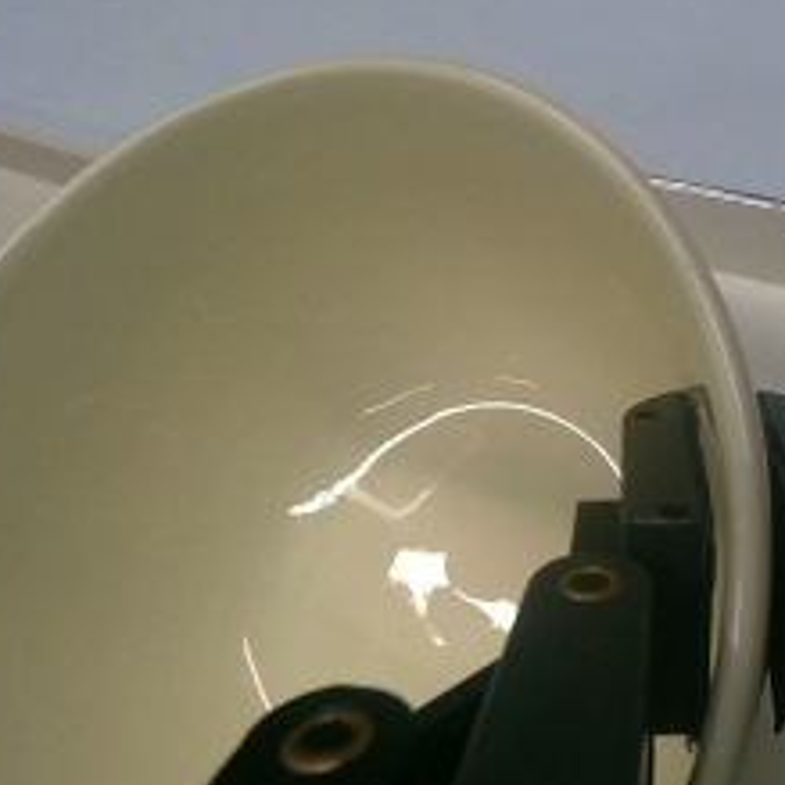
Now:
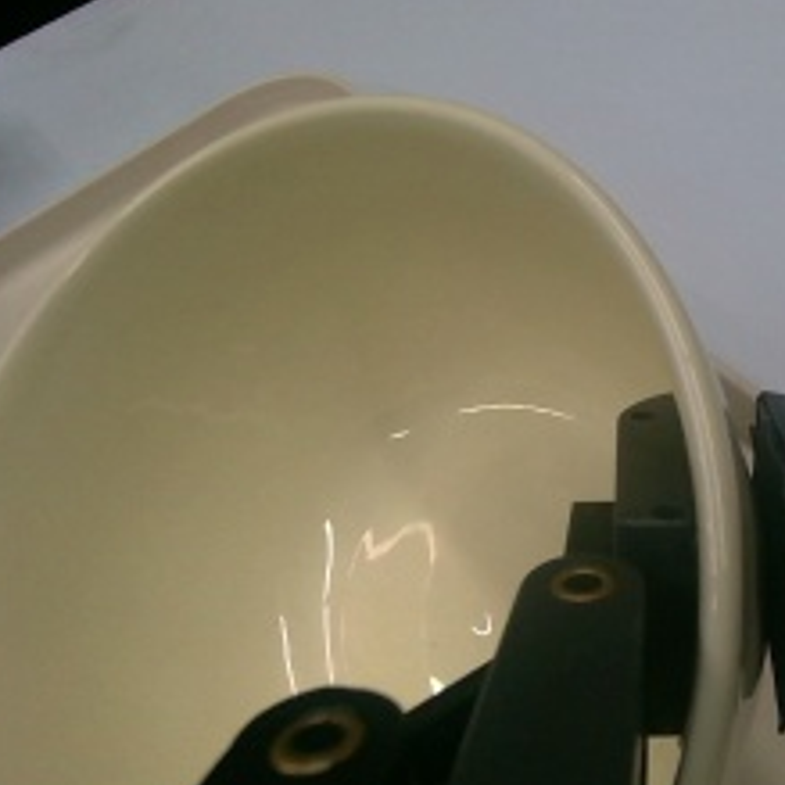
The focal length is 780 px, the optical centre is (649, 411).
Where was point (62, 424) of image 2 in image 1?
out of view
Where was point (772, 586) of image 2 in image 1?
on the gripper
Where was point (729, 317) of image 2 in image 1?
out of view
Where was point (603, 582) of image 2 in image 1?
on the gripper
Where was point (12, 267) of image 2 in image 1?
out of view
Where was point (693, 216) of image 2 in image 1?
out of view
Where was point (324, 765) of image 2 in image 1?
on the gripper
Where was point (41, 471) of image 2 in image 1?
out of view
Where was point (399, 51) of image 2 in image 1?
out of view
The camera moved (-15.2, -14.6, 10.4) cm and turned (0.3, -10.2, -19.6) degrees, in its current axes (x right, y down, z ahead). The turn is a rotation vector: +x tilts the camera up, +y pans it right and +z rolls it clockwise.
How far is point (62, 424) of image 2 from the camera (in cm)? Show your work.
Same point in image 1: out of view, so can't triangulate
Estimated depth ≈ 15.2 cm
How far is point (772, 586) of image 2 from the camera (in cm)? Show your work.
Same point in image 1: it moves with the camera, so can't triangulate
Estimated depth ≈ 8.3 cm
